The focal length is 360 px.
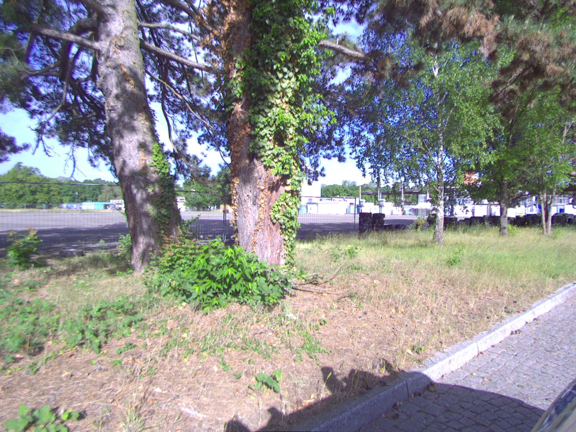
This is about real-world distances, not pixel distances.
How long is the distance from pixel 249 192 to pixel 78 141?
9.15 m

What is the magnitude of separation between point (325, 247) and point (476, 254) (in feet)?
13.1

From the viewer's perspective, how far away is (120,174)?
19.2ft

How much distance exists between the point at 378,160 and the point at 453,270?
25.2 ft

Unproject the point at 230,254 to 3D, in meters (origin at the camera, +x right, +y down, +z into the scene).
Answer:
(-0.69, 0.45, 4.36)

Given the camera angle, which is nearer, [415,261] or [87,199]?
[415,261]

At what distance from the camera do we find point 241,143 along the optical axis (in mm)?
4788

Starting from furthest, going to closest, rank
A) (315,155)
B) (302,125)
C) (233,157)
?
1. (315,155)
2. (233,157)
3. (302,125)

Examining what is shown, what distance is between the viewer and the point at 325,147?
12113 mm

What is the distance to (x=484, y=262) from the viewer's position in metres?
7.12

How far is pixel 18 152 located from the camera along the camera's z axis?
35.9 ft

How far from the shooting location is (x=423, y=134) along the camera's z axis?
12.9 meters

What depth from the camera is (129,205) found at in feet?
18.8

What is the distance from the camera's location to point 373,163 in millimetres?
12411

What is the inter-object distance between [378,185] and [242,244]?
10.0 metres

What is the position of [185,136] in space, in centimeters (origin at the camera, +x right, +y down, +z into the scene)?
(-307, -228, 1071)

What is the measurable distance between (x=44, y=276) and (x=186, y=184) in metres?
6.49

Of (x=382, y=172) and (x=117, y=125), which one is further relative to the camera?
(x=382, y=172)

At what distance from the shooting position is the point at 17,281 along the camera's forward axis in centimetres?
566

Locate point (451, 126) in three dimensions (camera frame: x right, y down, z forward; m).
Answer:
(6.04, -3.19, 13.16)

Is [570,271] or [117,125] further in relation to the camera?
[570,271]

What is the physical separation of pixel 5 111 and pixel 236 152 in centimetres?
676

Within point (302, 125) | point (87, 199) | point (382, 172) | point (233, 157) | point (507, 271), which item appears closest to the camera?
point (302, 125)
